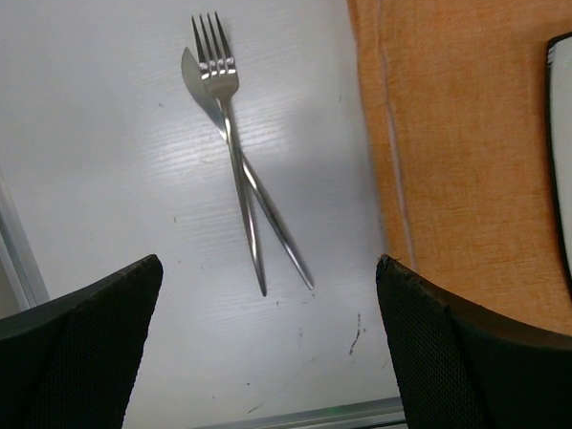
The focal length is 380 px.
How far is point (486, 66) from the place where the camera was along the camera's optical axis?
275 millimetres

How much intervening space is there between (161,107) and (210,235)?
11.2cm

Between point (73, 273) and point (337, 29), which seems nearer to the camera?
point (337, 29)

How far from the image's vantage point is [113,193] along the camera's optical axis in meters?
0.316

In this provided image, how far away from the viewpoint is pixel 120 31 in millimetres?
288

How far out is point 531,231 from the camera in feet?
0.965

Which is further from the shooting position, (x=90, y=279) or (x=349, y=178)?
(x=90, y=279)

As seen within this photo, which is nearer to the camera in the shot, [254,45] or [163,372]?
[254,45]

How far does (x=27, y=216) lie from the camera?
323 millimetres

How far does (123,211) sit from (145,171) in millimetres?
41

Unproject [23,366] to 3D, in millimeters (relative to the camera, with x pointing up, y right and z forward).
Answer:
(-29, -50, 70)

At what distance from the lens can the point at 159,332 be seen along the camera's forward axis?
34.2 cm

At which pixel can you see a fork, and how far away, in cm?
(223, 82), 29.1 cm

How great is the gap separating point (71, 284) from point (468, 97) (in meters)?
0.367

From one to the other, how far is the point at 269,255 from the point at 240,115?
119 mm

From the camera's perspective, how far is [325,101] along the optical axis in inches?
11.56

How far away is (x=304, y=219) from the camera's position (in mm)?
314

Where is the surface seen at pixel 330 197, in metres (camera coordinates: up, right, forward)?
(0.014, 0.036, 0.309)
